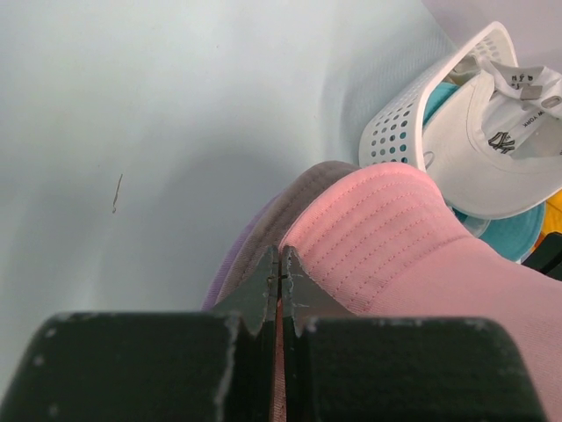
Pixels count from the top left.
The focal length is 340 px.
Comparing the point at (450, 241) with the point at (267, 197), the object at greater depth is the point at (267, 197).
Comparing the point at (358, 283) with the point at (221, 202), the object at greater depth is the point at (221, 202).
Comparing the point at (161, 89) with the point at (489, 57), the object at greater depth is the point at (489, 57).
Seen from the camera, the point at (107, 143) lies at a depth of 22 cm.
